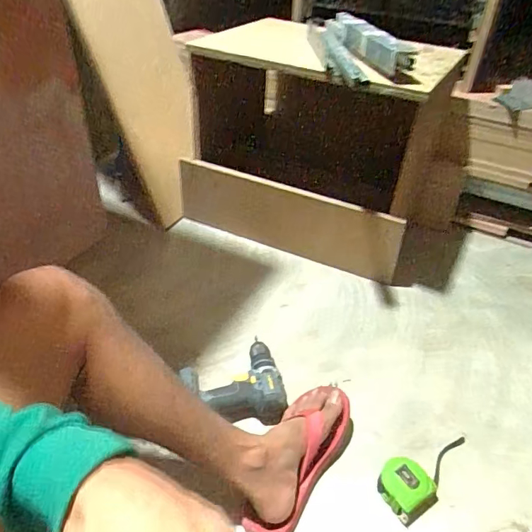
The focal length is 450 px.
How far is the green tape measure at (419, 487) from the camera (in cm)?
72.9
